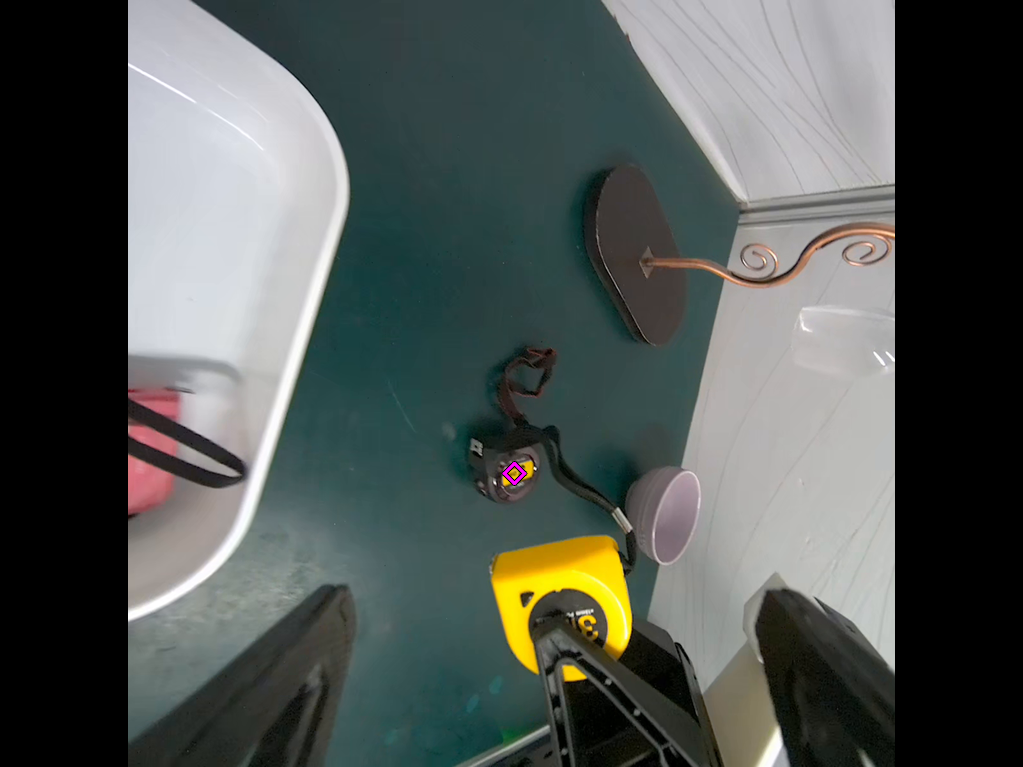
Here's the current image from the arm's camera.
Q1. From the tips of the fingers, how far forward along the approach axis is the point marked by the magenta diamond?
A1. Estimated 234 mm.

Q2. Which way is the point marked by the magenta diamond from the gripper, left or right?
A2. From what I can see, left.

